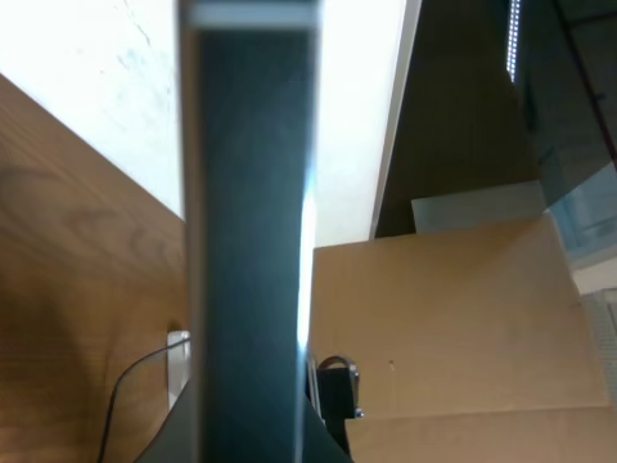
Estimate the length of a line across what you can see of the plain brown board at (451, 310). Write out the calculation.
Physical size ≈ 40.4 cm
Endpoints: (441, 235), (465, 412)
Size in the image = sqrt((465 - 441)^2 + (412 - 235)^2) = 179 px
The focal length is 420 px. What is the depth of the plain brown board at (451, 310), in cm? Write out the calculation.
Distance from the camera = focal length * physical size / size in the image = 420 * 40.4 / 179 = 94.8 cm
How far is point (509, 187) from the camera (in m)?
1.029
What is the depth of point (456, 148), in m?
1.066
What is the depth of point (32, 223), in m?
0.391
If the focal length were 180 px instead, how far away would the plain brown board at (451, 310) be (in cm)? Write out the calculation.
Distance from the camera = focal length * physical size / size in the image = 180 * 40.4 / 179 = 40.6 cm
